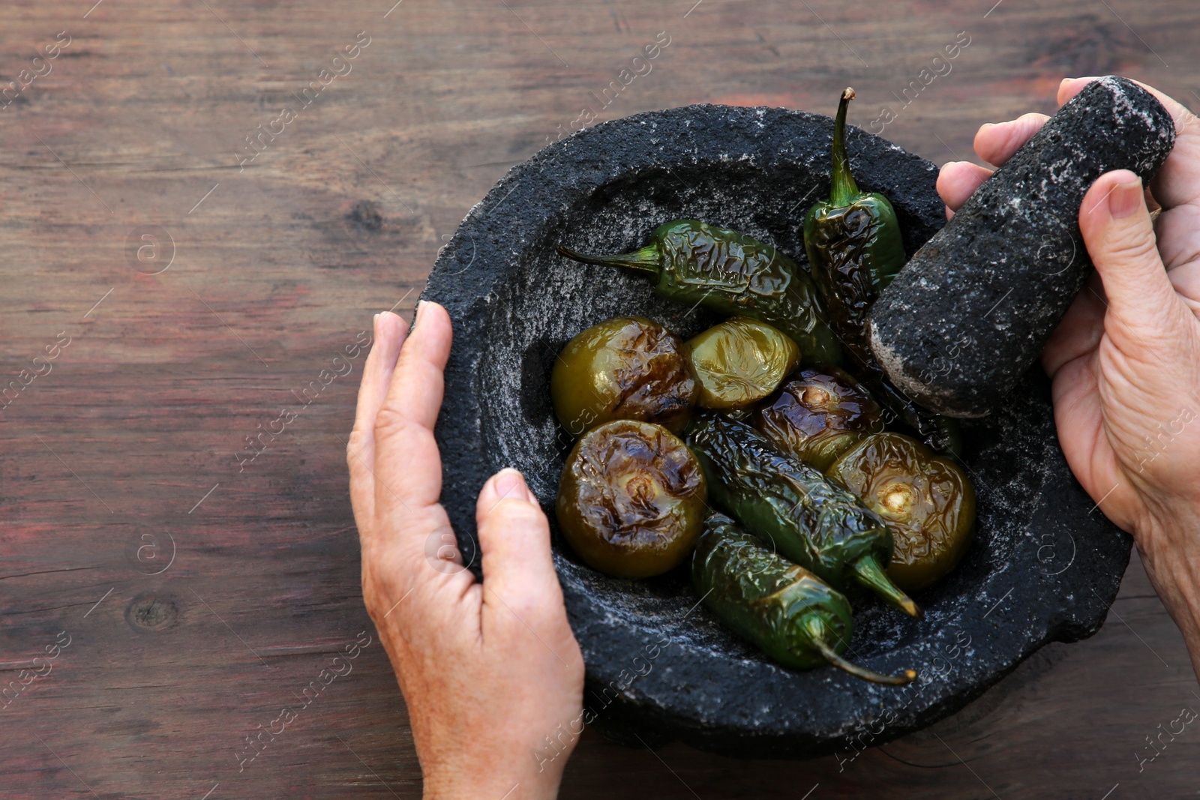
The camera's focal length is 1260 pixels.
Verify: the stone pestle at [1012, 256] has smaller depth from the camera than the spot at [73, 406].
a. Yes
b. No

a.

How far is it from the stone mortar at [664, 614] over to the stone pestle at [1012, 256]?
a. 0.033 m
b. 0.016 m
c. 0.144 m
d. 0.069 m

c.

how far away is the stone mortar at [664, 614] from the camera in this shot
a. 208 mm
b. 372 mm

b.

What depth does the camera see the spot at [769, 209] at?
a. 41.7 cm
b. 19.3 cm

a.

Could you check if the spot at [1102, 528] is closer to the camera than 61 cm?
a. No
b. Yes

b.

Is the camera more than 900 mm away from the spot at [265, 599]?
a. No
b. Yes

a.

